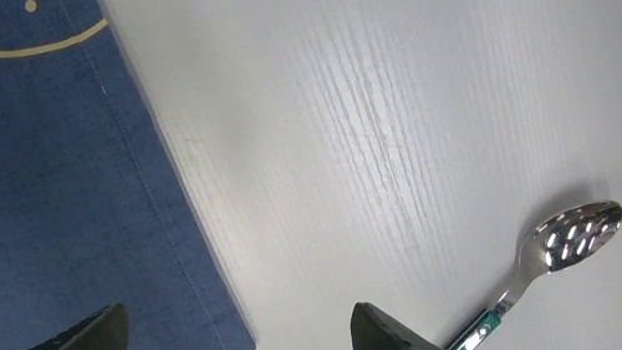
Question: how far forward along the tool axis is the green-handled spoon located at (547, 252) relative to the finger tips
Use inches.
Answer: 4.3 in

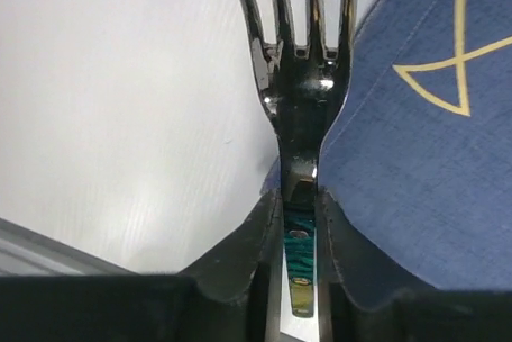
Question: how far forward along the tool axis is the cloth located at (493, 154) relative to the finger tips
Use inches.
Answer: 2.7 in

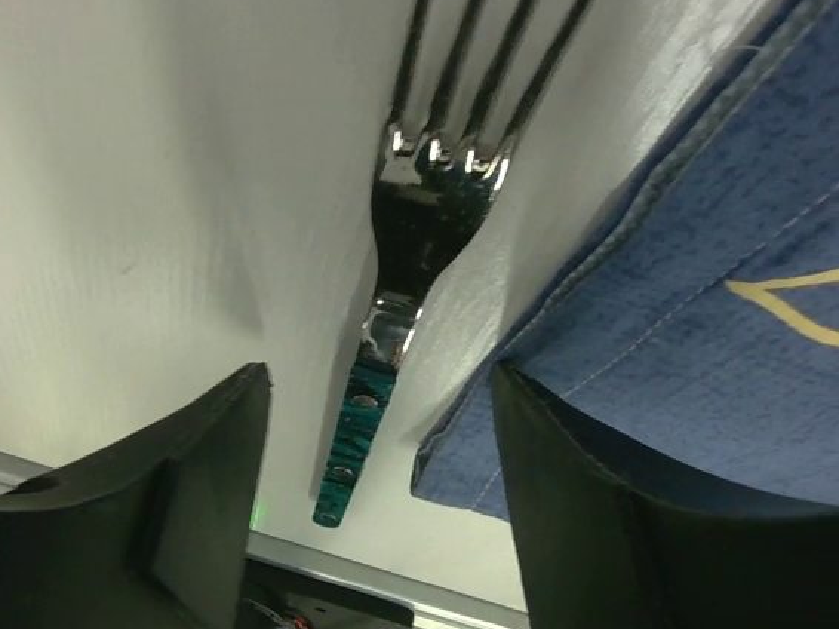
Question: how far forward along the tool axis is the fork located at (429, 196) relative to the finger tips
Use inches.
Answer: 0.2 in

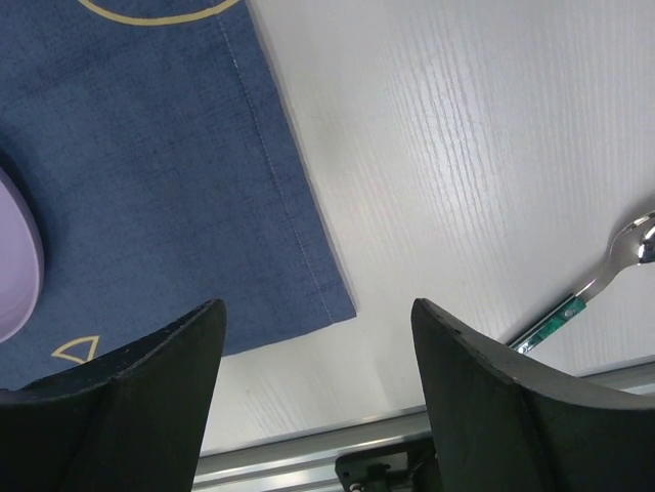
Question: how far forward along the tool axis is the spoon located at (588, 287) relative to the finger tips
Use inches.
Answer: 3.3 in

